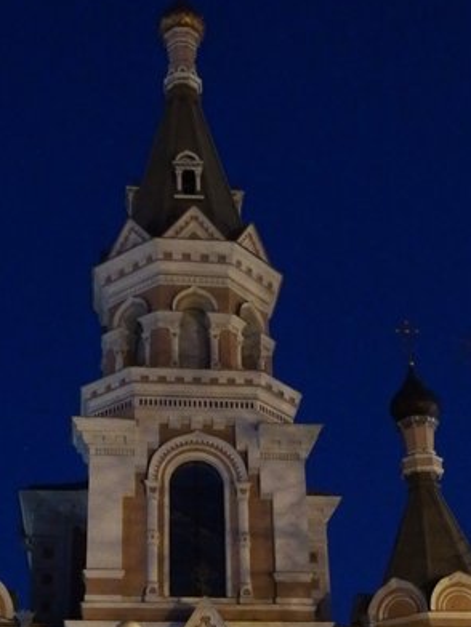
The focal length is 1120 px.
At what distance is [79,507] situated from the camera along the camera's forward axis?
28.0 metres

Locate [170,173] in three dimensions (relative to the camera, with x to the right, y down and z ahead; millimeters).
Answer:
(-1671, -3555, 29229)

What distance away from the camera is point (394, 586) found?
80.0 feet

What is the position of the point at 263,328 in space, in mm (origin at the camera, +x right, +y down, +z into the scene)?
(669, 377, 27048)

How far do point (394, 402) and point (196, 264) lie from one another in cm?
657

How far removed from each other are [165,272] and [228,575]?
7.43 metres

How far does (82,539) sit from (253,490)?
606 centimetres

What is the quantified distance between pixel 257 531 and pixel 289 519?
0.74 meters

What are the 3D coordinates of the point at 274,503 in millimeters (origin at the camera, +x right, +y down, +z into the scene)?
(844, 4048, 23689)

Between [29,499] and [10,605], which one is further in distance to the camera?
[29,499]

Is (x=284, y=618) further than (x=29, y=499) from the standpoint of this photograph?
No

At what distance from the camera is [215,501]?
23.9m

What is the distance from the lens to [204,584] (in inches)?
882

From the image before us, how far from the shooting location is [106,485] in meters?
23.3

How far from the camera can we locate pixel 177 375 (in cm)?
2468

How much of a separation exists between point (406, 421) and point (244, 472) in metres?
6.26

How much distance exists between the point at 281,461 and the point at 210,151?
10.1 m

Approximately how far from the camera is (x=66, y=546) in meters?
27.9

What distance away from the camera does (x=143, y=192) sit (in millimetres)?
29482

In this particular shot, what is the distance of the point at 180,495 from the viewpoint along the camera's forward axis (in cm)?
2389

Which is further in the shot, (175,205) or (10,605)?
(175,205)
